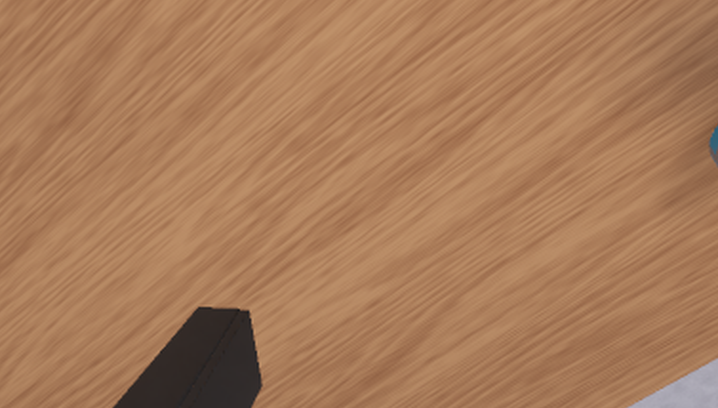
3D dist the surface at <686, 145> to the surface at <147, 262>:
479 millimeters
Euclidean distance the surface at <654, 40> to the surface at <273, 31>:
282 millimeters
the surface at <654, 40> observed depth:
443 millimeters
